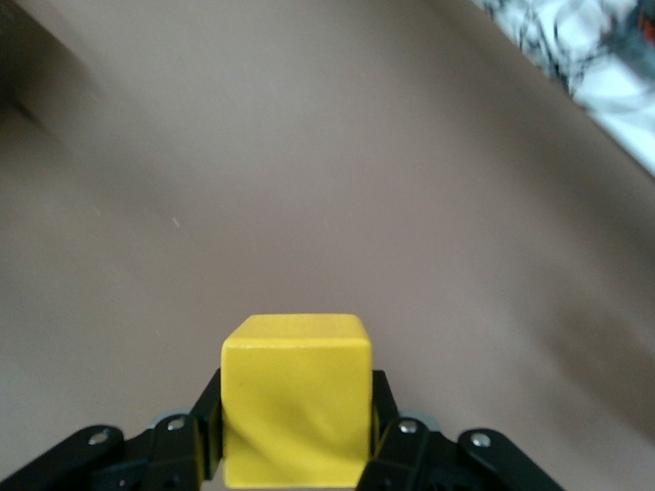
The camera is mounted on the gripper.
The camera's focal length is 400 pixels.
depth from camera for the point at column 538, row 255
It's 20.0 inches away.
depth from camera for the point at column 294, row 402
It's 5.1 inches away.
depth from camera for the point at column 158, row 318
It's 20.3 inches away.
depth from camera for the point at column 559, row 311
It's 20.2 inches away.
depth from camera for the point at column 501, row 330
It's 20.3 inches away.
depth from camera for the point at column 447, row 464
It's 4.1 inches away.
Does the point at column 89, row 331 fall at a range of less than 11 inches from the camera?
nope
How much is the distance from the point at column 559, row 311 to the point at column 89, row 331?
My estimate is 24.3 inches.
